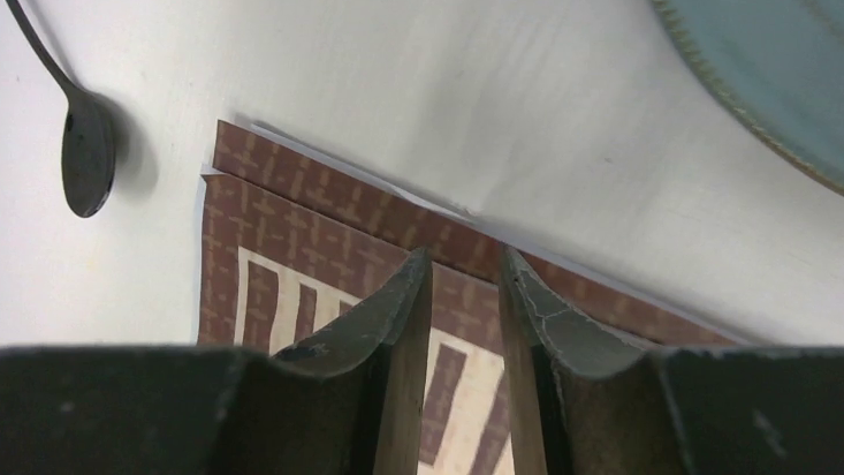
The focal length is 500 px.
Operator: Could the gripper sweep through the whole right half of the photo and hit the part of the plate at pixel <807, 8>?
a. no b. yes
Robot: b
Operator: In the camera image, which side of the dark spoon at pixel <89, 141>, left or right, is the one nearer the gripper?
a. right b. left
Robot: a
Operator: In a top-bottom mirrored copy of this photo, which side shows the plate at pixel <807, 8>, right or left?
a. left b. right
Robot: b
